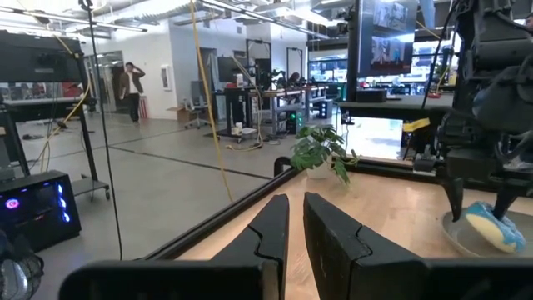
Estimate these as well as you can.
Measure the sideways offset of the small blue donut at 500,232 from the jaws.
right by 31.9 centimeters

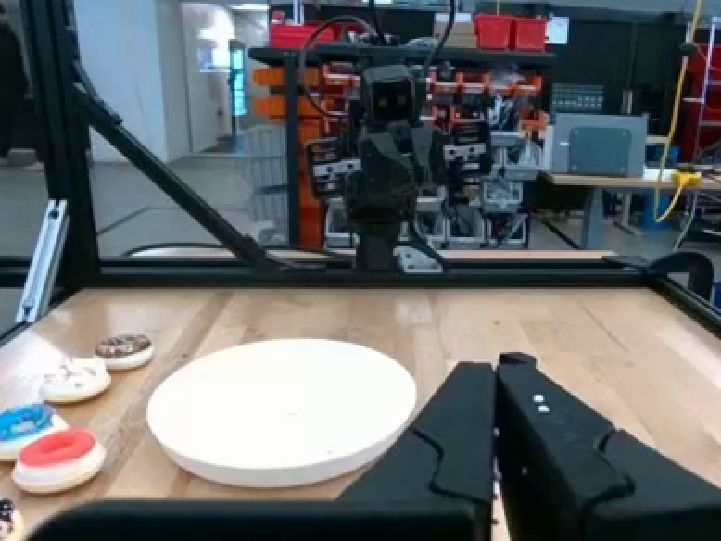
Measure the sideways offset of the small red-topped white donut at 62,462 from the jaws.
left by 23.9 centimeters

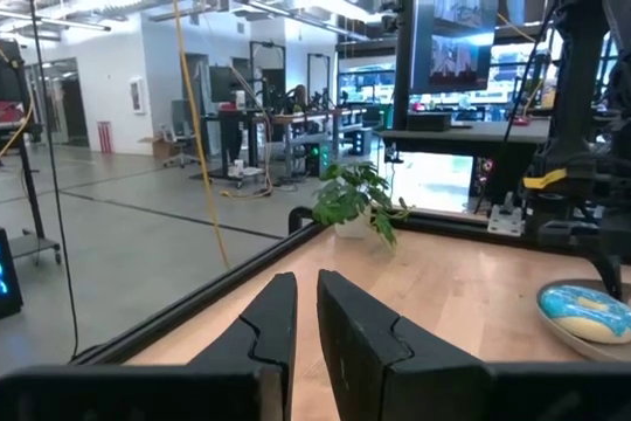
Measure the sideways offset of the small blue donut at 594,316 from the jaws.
right by 32.0 centimeters

